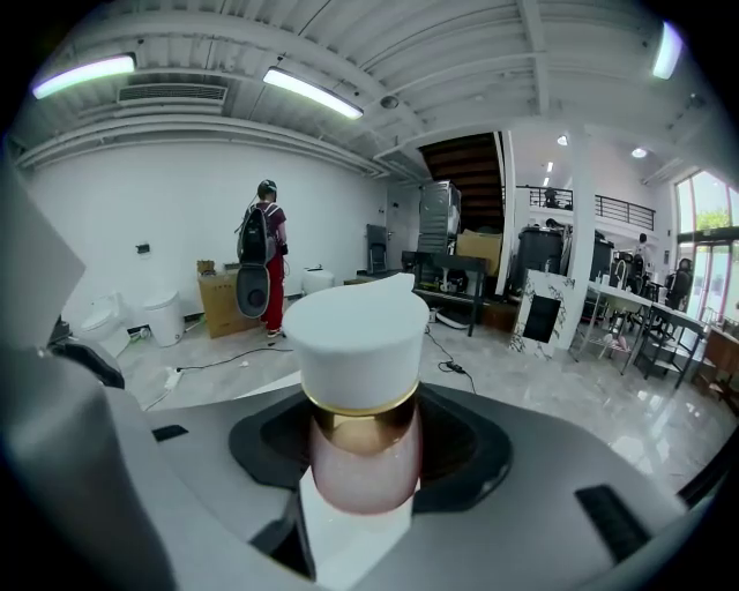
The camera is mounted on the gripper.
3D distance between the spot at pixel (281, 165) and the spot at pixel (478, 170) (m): 3.17
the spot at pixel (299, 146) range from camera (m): 2.09
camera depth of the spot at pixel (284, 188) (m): 2.28
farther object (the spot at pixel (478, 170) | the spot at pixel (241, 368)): spot at pixel (478, 170)
